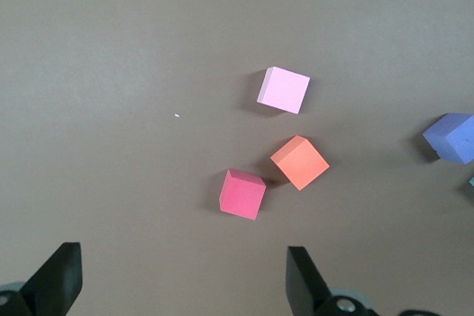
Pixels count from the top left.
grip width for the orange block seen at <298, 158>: 0.062 m.
